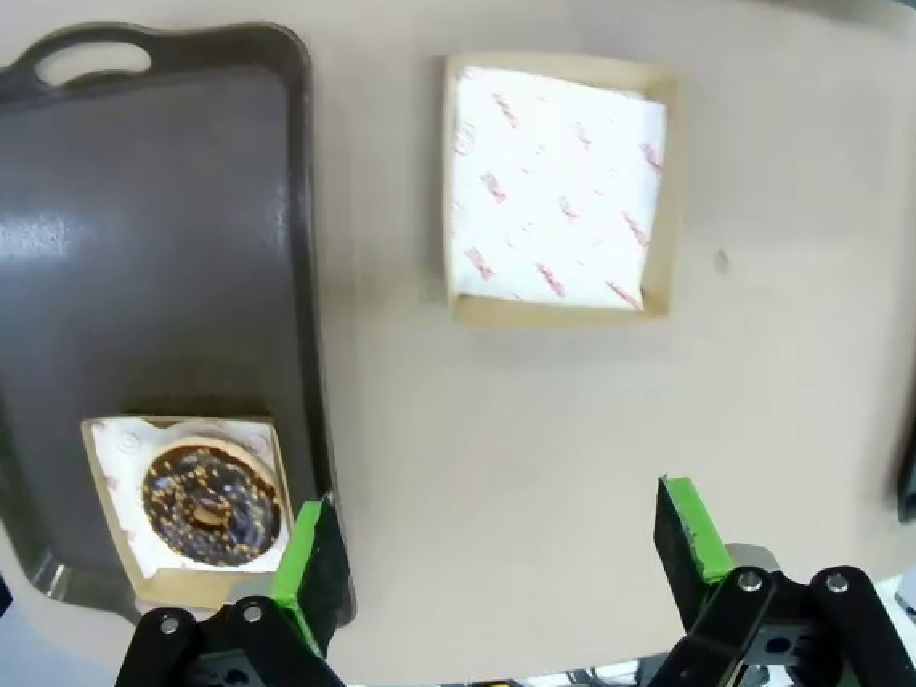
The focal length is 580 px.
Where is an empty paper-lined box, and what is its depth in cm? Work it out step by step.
Location: (557, 188)
Opposite edges: (561, 53), (561, 325)
Size in pixels = 325 − 53 = 272 px
True size ≈ 15.5 cm
Depth = focal length × true size / size in pixels = 580 × 15.5 / 272 = 33.1 cm
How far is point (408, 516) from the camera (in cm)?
37.3
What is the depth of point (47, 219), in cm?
27.4
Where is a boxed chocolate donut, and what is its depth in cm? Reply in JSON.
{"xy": [210, 498], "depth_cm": 30.3}
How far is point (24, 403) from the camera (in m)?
0.298
